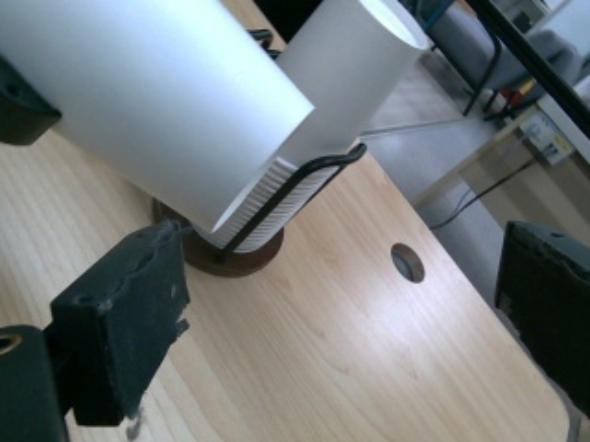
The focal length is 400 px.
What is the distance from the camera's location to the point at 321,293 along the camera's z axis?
34.2 centimetres

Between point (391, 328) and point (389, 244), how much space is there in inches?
4.09

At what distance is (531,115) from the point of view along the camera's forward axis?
1.281 meters

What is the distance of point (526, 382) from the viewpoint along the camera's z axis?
1.426 feet

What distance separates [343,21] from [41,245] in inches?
8.35

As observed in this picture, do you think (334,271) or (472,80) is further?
(472,80)

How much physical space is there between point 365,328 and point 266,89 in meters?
0.278

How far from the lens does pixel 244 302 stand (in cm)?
29.7

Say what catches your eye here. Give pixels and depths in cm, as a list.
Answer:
- held cup [148,94]: 10.3 cm

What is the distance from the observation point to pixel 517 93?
3502mm

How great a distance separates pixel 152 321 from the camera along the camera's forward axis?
7.7 centimetres

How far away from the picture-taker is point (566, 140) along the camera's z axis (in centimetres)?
123.3

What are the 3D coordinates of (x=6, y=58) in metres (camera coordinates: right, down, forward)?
(-0.075, -0.042, 0.106)

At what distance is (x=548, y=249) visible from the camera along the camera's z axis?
2.98 inches

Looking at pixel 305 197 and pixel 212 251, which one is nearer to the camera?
pixel 305 197

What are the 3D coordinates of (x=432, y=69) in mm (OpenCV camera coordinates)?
(1125, -1244, 3228)

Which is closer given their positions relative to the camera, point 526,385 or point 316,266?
point 316,266

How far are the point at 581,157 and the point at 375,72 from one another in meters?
1.357
